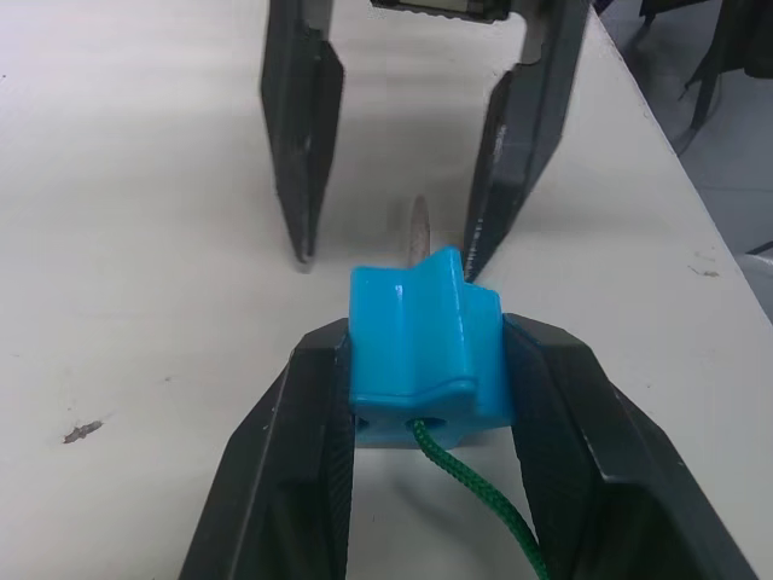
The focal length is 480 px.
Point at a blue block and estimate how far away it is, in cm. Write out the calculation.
Location: (422, 346)
Edges: (353, 358), (503, 340)
Size in the image = √((503 - 353)² + (358 - 340)²) = 151 px
Actual size ≈ 2.9 cm
Depth = focal length · actual size / size in the image = 480 · 2.9 / 151 = 9.2 cm
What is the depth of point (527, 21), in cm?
10.6
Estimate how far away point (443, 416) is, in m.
0.083
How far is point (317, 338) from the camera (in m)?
0.086
